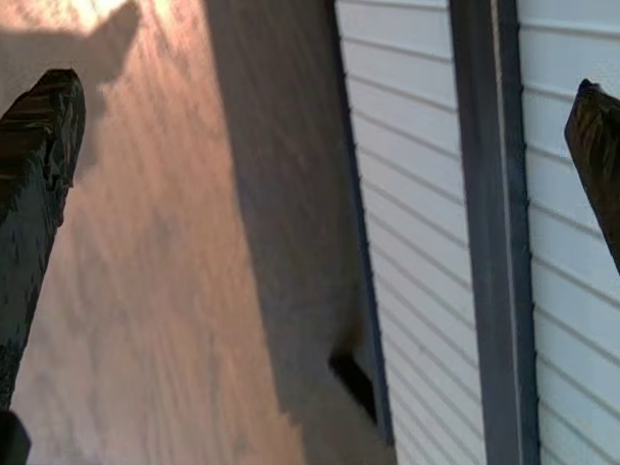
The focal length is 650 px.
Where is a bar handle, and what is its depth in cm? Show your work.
Position in the image: (481, 102)
Edge pixels: (460, 123), (522, 118)
Span in the image = √((522 − 460)² + (123 − 118)²) = 62 px
Real span ≈ 2.2 cm
Distance = focal length × real span / span in the image = 650 × 2.2 / 62 = 23.1 cm
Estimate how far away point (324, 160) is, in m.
0.505
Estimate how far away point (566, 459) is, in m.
0.242
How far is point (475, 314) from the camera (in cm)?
26.0
